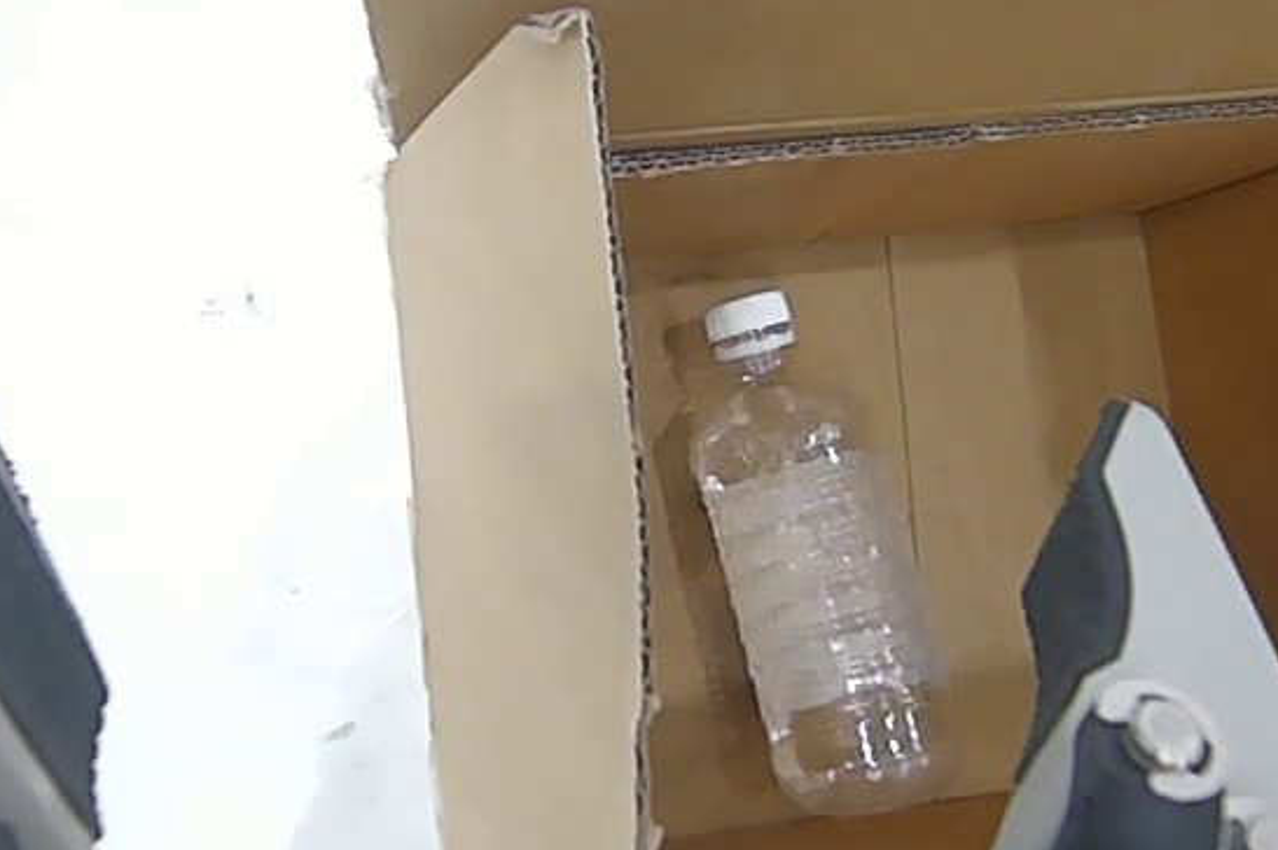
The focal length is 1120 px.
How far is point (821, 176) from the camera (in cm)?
31.2
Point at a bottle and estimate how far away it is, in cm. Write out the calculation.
Position in the image: (809, 524)
Edge pixels: (747, 295), (882, 807)
Size in pixels = sqrt((882 - 747)**2 + (807 - 295)**2) = 529 px
True size ~ 19.9 cm
Distance from the camera = focal length * true size / size in pixels = 1120 * 19.9 / 529 = 42.1 cm
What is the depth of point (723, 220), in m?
0.367
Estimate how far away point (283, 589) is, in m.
0.426
